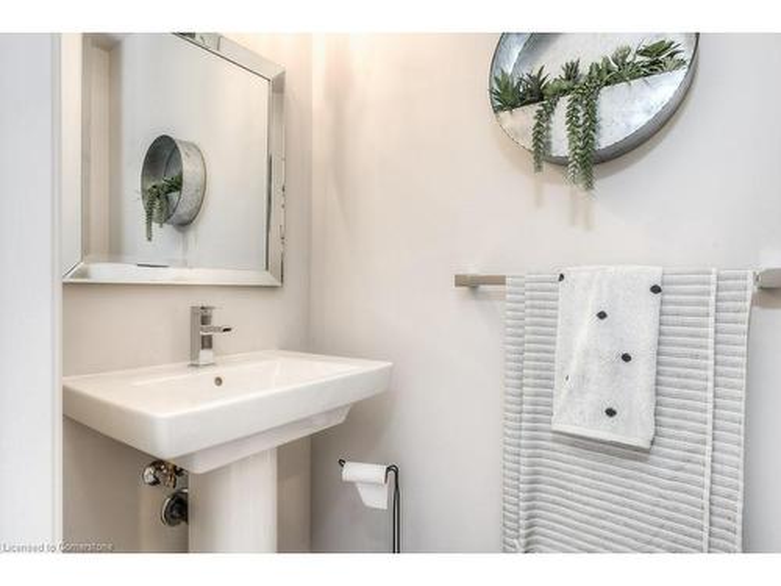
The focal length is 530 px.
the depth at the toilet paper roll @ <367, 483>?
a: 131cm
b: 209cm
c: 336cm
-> a
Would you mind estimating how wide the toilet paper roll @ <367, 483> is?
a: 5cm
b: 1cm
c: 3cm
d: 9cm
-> d
